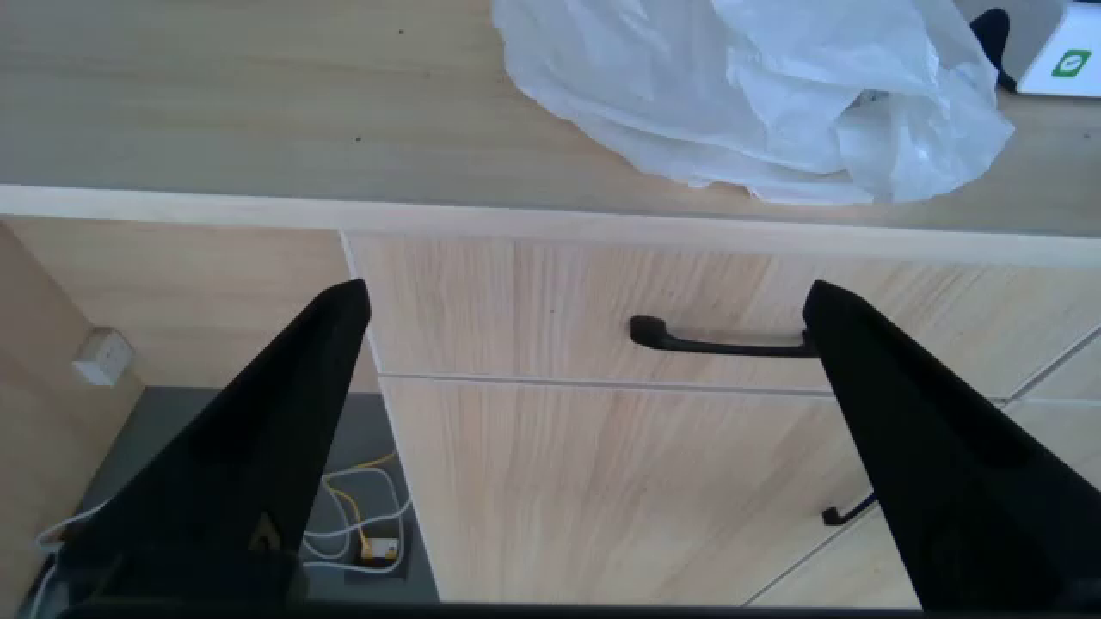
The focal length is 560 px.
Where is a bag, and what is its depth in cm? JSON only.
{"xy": [776, 86], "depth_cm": 22.6}
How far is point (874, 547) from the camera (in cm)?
62.6
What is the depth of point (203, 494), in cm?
7.3
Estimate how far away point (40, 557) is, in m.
1.06
